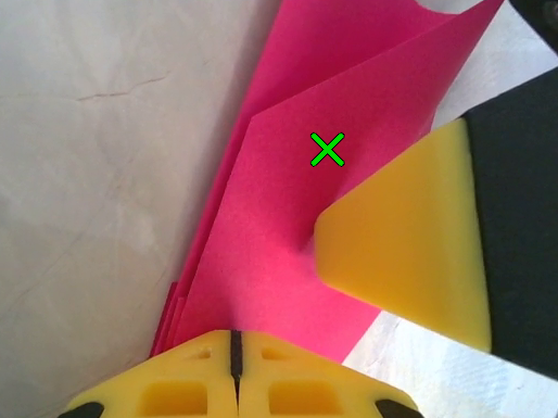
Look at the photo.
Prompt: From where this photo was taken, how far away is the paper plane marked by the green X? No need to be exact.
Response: 4 in

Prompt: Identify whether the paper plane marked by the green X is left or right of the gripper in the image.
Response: right

